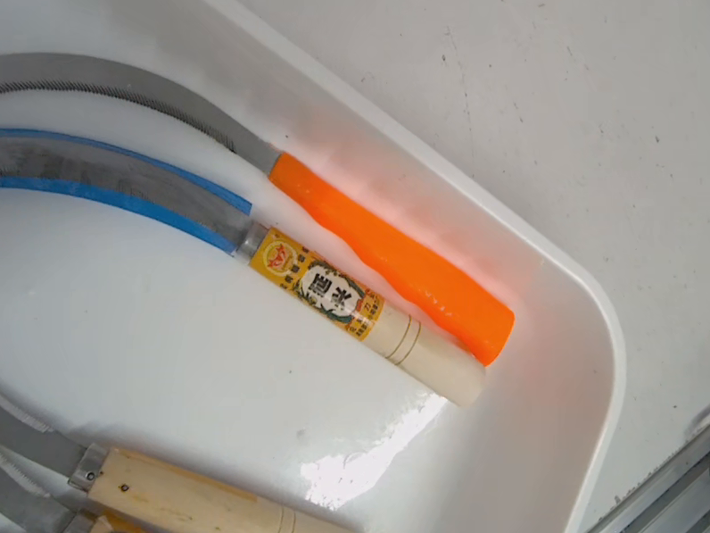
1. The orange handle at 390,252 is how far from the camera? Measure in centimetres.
29.4 centimetres.
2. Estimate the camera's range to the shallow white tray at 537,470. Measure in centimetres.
29.1 centimetres.
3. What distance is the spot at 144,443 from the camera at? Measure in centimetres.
28.2 centimetres.
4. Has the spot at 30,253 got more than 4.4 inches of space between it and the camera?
Yes.
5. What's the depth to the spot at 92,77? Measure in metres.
0.266 metres.
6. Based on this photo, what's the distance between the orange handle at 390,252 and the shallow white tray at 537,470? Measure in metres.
0.119 metres.
